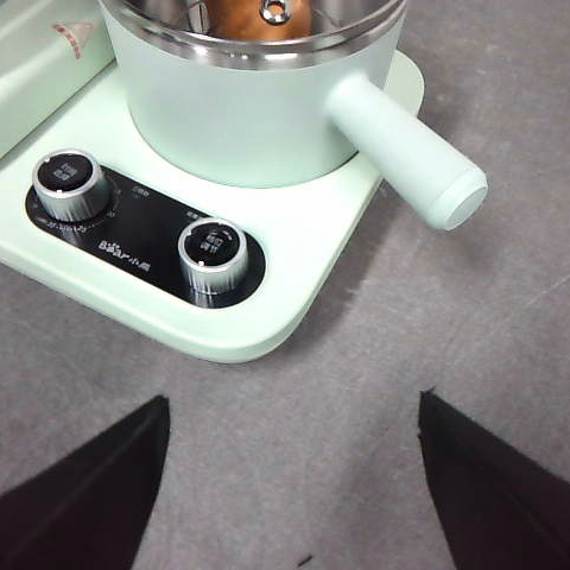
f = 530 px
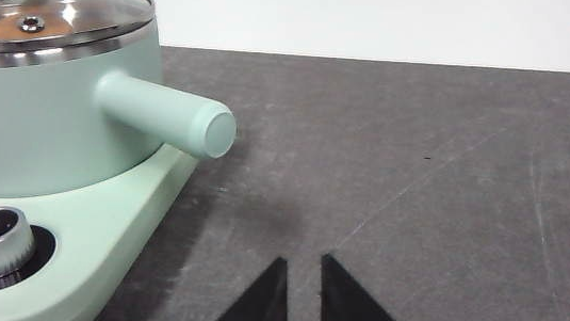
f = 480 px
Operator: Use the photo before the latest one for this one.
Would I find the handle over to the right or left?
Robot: right
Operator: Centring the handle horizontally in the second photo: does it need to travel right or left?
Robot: right
